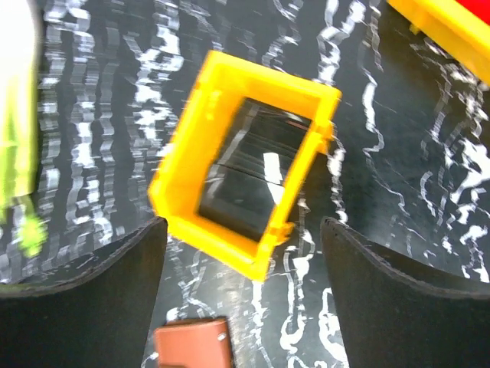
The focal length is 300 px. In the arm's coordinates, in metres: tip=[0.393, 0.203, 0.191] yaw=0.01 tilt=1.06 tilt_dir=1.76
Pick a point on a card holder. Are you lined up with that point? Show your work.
Card holder: pixel (196, 343)
Going straight down, the gripper lands at: (283, 230)
Error right in the image ≈ -0.108 m
Error up in the image ≈ -0.116 m
Image right, in the arm's axes = (cos(yaw), sin(yaw)) = (cos(0.01), sin(0.01)) = (1.000, 0.010)
Image up, in the arm's axes = (-sin(yaw), cos(yaw)) = (-0.010, 1.000)
Move = error right × image right + error up × image up = -0.108 × (1.000, 0.010) + (-0.116) × (-0.010, 1.000) = (-0.107, -0.117) m
Goal = tip + move = (0.393, 0.203) + (-0.107, -0.117) = (0.286, 0.086) m
Distance to move = √((-0.107)² + (-0.117)²) = 0.159 m
Lined up (within 0.02 m)? 0.159 ≥ 0.02, so no
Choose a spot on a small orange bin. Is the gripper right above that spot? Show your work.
Small orange bin: pixel (228, 80)
Going straight down, the gripper lands at: (283, 230)
Error right in the image ≈ -0.053 m
Error up in the image ≈ 0.145 m
Image right, in the arm's axes = (cos(yaw), sin(yaw)) = (cos(0.01), sin(0.01)) = (1.000, 0.010)
Image up, in the arm's axes = (-sin(yaw), cos(yaw)) = (-0.010, 1.000)
Move = error right × image right + error up × image up = -0.053 × (1.000, 0.010) + 0.145 × (-0.010, 1.000) = (-0.054, 0.144) m
Goal = tip + move = (0.393, 0.203) + (-0.054, 0.144) = (0.339, 0.347) m
Distance to move = √((-0.054)² + 0.144²) = 0.154 m
Lined up (within 0.02 m)? 0.154 ≥ 0.02, so no
